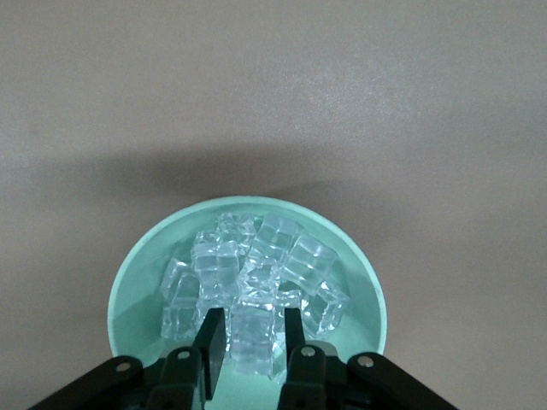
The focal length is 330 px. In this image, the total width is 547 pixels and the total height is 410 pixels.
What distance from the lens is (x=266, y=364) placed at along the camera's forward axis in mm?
190

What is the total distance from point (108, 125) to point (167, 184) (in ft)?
0.15

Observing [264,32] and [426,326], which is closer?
[264,32]

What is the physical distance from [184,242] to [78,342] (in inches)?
4.51

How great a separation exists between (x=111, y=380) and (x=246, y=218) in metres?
0.10

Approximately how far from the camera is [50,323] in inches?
8.54

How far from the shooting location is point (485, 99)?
0.620 ft

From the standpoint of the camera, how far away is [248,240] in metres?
0.18

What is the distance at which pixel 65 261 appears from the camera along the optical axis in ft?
0.68

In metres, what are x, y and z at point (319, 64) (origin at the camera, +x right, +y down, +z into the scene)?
(0.024, -0.080, 0.184)

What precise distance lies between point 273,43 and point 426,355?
22.2cm

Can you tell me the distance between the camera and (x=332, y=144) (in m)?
0.19

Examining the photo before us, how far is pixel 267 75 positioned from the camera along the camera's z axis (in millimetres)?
185

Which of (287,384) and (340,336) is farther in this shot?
(340,336)

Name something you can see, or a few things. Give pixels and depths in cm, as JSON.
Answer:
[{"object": "green bowl", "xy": [137, 287], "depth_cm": 17.2}]

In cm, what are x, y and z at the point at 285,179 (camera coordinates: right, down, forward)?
(0.6, -1.6, 19.8)

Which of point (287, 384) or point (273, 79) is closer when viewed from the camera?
point (287, 384)

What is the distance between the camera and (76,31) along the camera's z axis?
0.590 feet
